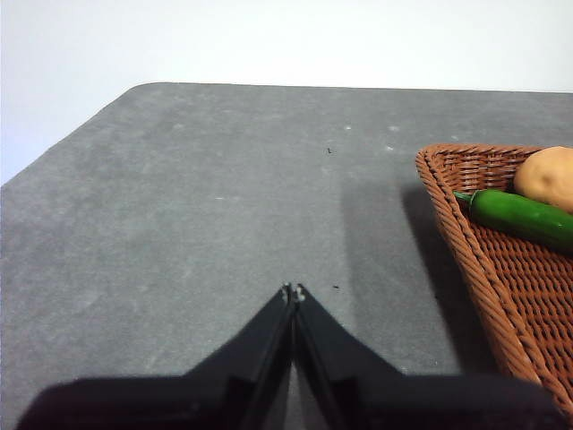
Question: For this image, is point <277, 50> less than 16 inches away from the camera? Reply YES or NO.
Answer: NO

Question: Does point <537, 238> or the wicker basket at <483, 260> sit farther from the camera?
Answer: point <537, 238>

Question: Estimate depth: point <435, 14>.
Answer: 26.9 inches

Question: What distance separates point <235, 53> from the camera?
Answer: 28.4 inches

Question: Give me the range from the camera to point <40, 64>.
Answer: 28.4 inches

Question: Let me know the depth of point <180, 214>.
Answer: 15.1 inches

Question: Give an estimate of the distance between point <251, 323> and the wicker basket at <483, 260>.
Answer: 6.9 inches

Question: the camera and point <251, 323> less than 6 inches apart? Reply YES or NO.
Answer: YES

